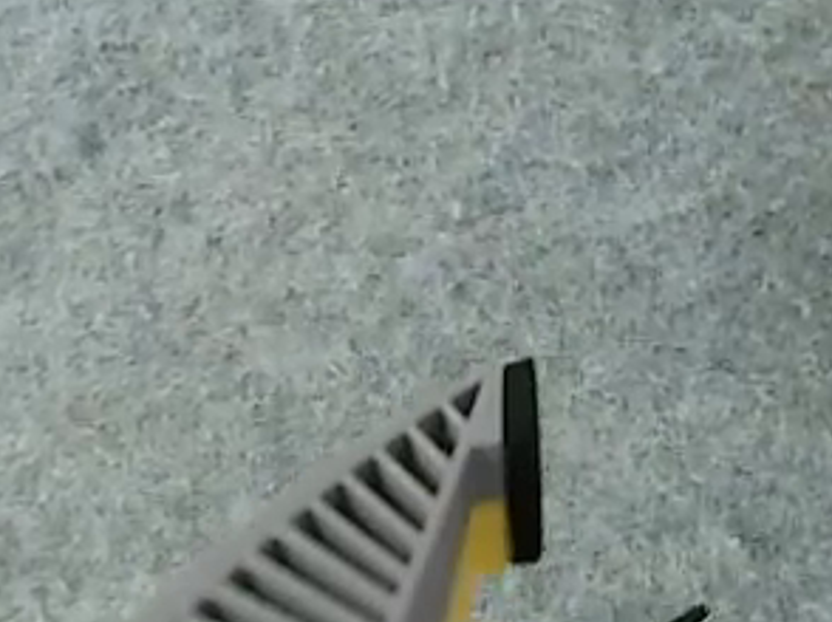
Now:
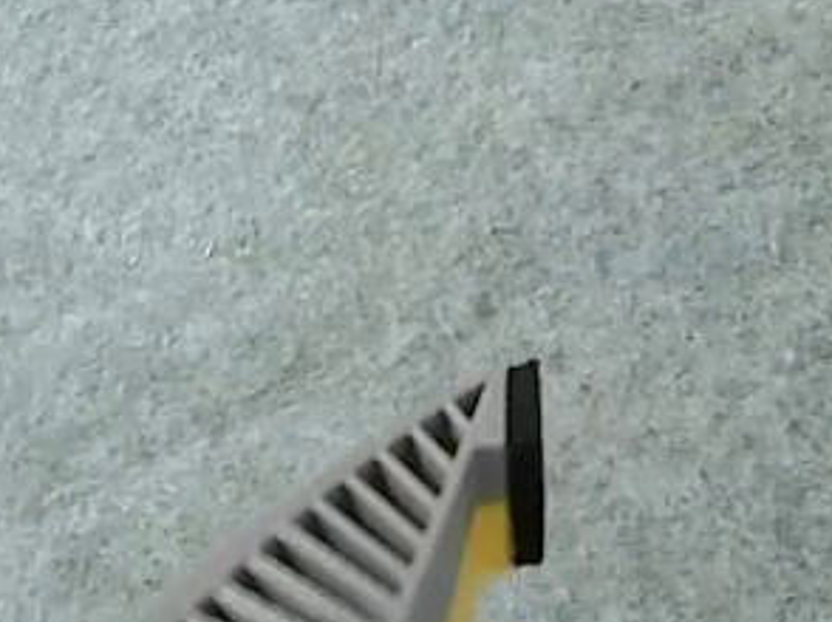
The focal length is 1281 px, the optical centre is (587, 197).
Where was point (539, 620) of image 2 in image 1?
[151, 515]
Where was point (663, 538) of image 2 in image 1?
[303, 419]
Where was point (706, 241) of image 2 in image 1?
[364, 71]
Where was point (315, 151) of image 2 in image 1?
out of view
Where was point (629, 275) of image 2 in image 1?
[271, 108]
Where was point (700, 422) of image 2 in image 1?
[350, 285]
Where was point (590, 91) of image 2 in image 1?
out of view
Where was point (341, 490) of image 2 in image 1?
on the gripper
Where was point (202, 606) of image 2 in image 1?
on the gripper
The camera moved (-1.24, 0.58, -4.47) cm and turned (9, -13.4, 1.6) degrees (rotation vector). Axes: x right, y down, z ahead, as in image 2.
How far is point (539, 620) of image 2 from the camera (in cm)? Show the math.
In image 1: (151, 515)
Lens distortion: small
With the camera's turn undone = (151, 515) rotated by (-9, 13.4, -1.6) degrees = (464, 726)
Parallax in y = 726 − 620 = 106 px
Pixels from centre = 726 − 197 = 529 px
Depth = (focal length × move down − pixels from centre × move ahead) / parallax = (1281 × 0.58 − 529 × (-4.47)) / 106 = (742.98 − (-2364.63)) / 106 = 3107.61 / 106 = 29.3 cm
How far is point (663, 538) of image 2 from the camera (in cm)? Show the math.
In image 1: (303, 419)
Lens distortion: small
With the camera's turn undone = (303, 419) rotated by (-9, 13.4, -1.6) degrees = (612, 631)
Parallax in y = 631 − 538 = 93 px
Pixels from centre = 631 − 197 = 434 px
Depth = (focal length × move down − pixels from centre × move ahead) / parallax = (1281 × 0.58 − 434 × (-4.47)) / 93 = (742.98 − (-1939.98)) / 93 = 2682.96 / 93 = 28.8 cm
